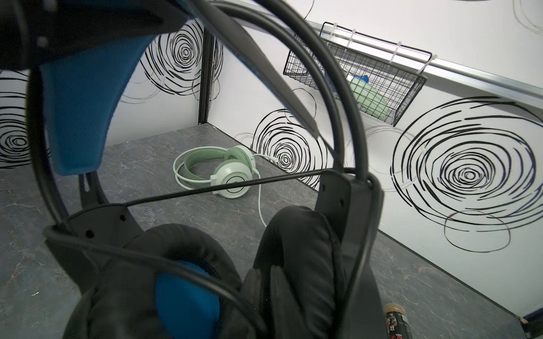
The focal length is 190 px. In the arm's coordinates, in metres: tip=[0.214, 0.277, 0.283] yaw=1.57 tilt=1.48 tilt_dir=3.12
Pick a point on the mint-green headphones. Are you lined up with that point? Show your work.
Mint-green headphones: at (232, 176)
Spot straight below the gripper: below the image
Gap right in the image ≈ -0.033 m
Gap up in the image ≈ 0.338 m
Image right, in the arm's axes = (cos(yaw), sin(yaw)) = (cos(1.57), sin(1.57)) = (0.001, 1.000)
Image up, in the arm's axes = (-sin(yaw), cos(yaw)) = (-1.000, 0.001)
Move = gap right · image right + gap up · image up = -0.033 · (0.001, 1.000) + 0.338 · (-1.000, 0.001) = (-0.338, -0.033) m
Target = tip + move = (0.214, 0.277) + (-0.338, -0.033) = (-0.124, 0.244) m
Distance to move = √((-0.338)² + (-0.033)²) = 0.340 m
Lined up (within 0.02 m)? 0.340 ≥ 0.02, so no
